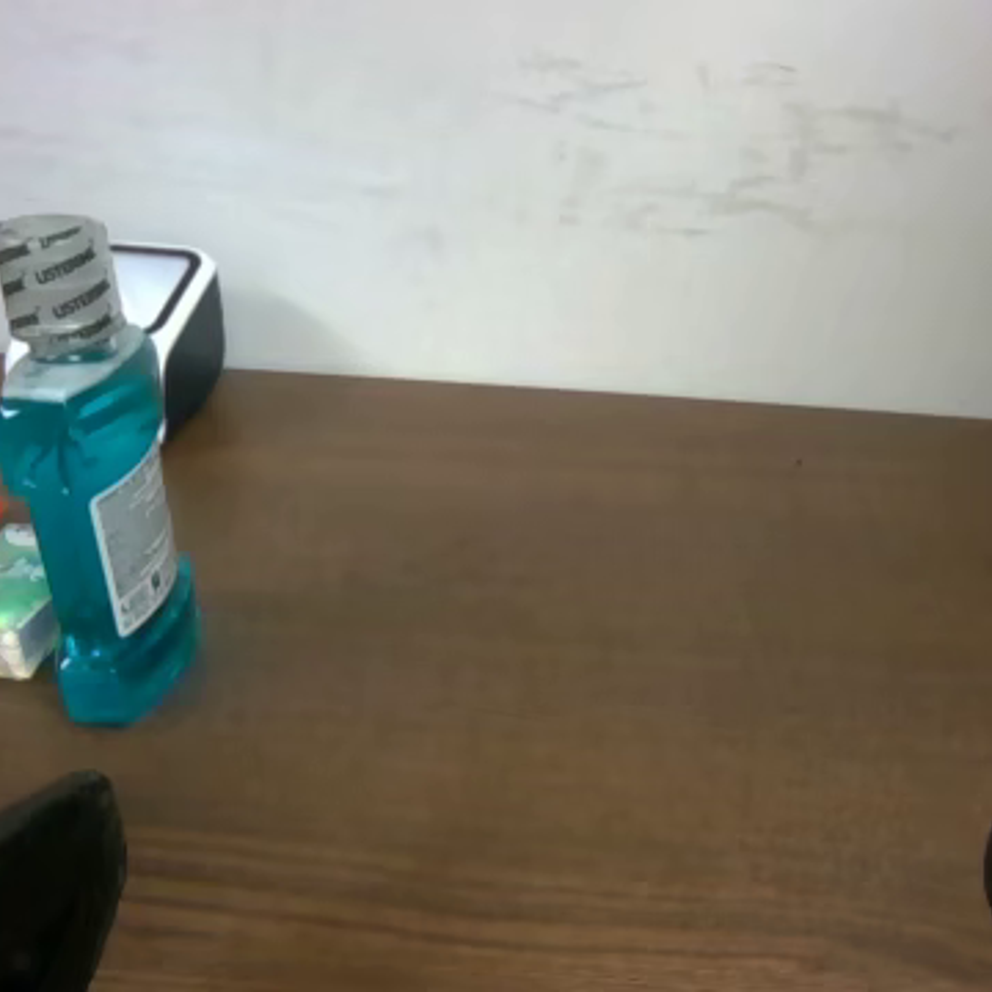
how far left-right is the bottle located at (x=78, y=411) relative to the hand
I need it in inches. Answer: Close to 6in left.
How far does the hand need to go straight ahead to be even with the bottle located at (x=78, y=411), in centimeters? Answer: The bottle located at (x=78, y=411): 18cm.
